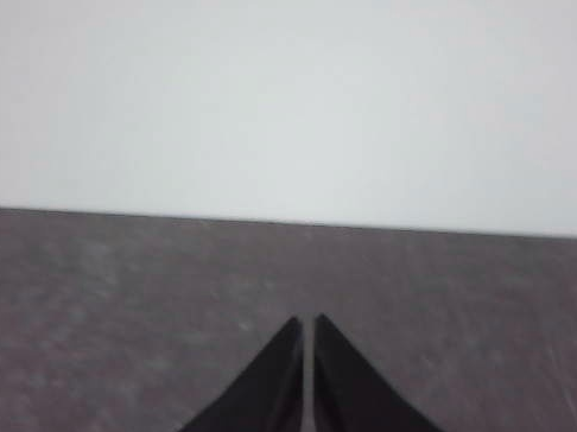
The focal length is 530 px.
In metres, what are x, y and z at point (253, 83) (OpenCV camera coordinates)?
(-0.044, -0.166, 0.669)

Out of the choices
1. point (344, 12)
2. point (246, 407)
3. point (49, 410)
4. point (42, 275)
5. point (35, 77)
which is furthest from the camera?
point (35, 77)

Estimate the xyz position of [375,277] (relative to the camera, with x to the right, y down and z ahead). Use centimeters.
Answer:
(10.0, 7.0, 60.9)

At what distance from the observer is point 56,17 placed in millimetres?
647

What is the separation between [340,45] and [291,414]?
60.1 cm

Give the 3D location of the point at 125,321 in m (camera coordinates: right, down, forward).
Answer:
(-0.151, 0.098, 0.506)

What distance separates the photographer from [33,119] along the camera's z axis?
699 millimetres

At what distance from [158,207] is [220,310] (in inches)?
10.34

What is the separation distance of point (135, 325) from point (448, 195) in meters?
0.440

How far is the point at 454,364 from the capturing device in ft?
1.510

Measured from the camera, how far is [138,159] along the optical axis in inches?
28.18

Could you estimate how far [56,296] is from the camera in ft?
1.781

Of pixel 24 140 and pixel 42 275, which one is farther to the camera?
pixel 24 140

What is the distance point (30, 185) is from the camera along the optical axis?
2.417 ft

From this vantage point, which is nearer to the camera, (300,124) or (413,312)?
(413,312)

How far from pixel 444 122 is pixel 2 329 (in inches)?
21.23

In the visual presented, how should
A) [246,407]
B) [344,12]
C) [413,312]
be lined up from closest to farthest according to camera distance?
[246,407] → [413,312] → [344,12]

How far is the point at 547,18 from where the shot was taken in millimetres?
625

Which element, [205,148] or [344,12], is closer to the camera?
[344,12]

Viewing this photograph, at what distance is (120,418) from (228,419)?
1.131 feet

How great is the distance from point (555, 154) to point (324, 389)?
69.5 cm

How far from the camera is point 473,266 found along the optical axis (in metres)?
0.647

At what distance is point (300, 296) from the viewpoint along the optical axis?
0.561 meters
